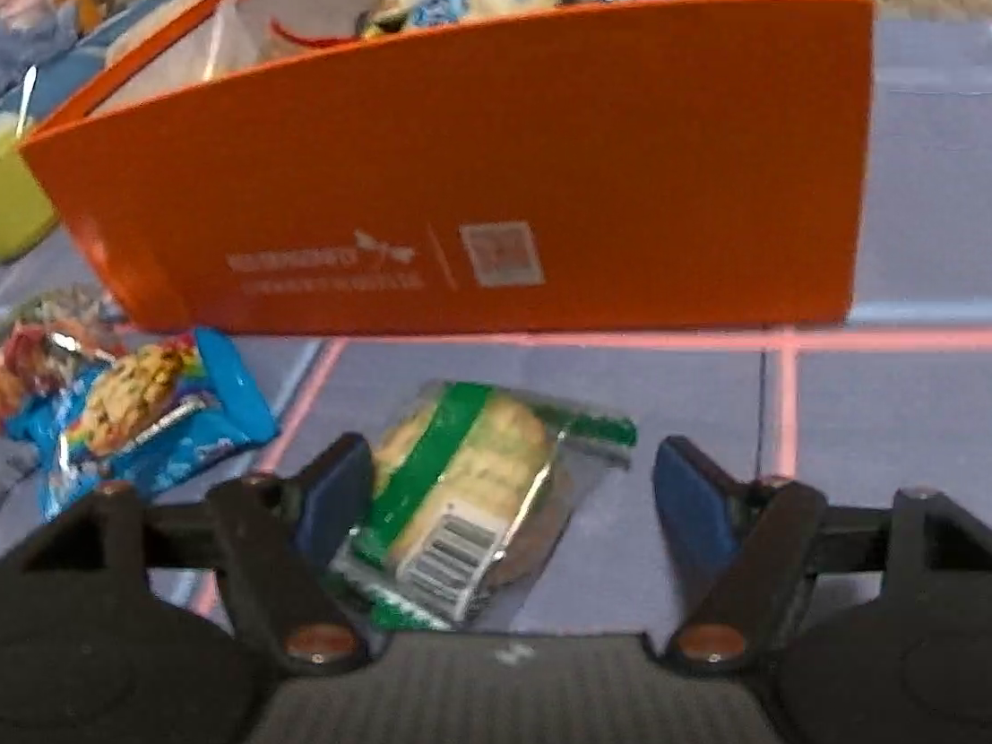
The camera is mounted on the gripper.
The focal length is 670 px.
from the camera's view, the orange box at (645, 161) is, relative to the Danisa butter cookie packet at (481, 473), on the right.
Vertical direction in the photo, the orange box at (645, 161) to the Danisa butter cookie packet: down.
